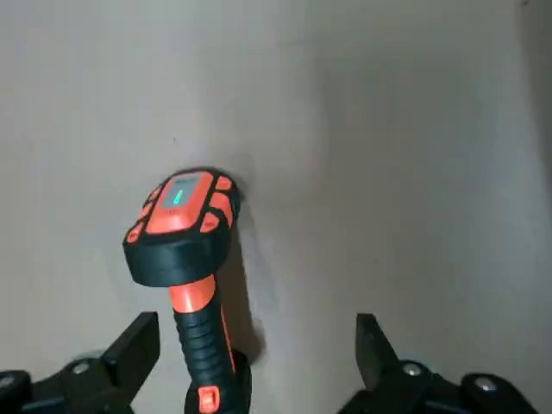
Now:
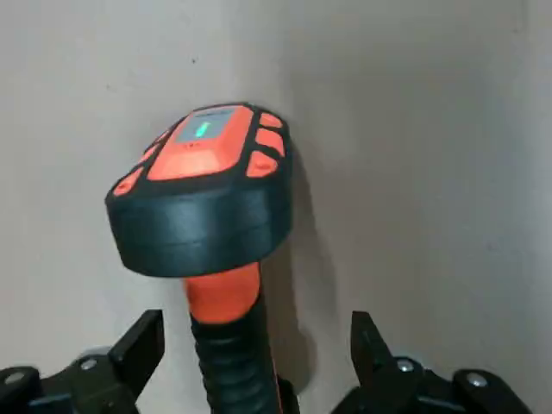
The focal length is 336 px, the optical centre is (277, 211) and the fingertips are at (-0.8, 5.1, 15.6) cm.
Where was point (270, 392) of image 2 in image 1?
[223, 355]
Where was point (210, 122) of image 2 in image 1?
[183, 190]
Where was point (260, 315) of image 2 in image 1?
[216, 305]
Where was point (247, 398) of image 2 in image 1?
[205, 356]
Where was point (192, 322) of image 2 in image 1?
[174, 311]
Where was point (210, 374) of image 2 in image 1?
[185, 342]
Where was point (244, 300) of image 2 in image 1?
[206, 296]
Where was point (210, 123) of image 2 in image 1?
[183, 191]
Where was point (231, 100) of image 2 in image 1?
[200, 165]
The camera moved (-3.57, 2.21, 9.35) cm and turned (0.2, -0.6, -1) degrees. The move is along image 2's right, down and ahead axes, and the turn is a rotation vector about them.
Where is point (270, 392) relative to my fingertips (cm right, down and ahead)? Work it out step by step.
Same point in image 1: (223, 355)
Lens distortion: small
With the camera's turn undone = (223, 355) rotated by (-0.2, 0.6, 1) degrees = (224, 355)
Parallax in x = 224 - 270 = -46 px
Pixels from centre = 224 - 277 = -53 px
Depth = (focal length · move right - pixels from centre · move ahead) / parallax = (336 · (-3.57) - (-53) · 9.35) / (-46) = (-1199.52 - (-495.55)) / (-46) = -703.97 / (-46) = 15.3 cm
Right of the camera = (x - centre x) · depth / focal length = (270 - 277) · 15.3 / 336 = -0.3 cm
Down from the camera = (y - centre y) · depth / focal length = (392 - 211) · 15.3 / 336 = 8.2 cm
Offset = (right, down, depth) - fingertips = (-0.3, 8.2, 15.3) - (-0.8, 5.1, 15.6) = (0.5, 3.1, -0.3) cm
Would the fingertips close on that exact spot? no
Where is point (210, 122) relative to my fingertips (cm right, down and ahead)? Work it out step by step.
Same point in image 1: (183, 190)
Lens distortion: small
With the camera's turn undone = (183, 190) rotated by (-0.2, 0.6, 1) degrees = (187, 190)
Parallax in y = 190 - 122 = 68 px
Pixels from centre = 190 - 211 = -21 px
Depth = (focal length · move down - pixels from centre · move ahead) / parallax = (336 · 2.21 - (-21) · 9.35) / 68 = (742.56 - (-196.35)) / 68 = 938.91 / 68 = 13.8 cm
Right of the camera = (x - centre x) · depth / focal length = (210 - 277) · 13.8 / 336 = -2.8 cm
Down from the camera = (y - centre y) · depth / focal length = (122 - 211) · 13.8 / 336 = -3.7 cm
Offset = (right, down, depth) - fingertips = (-2.8, -3.7, 13.8) - (-0.8, 5.1, 15.6) = (-2.0, -8.8, -1.8) cm
Would the fingertips close on that exact spot? no
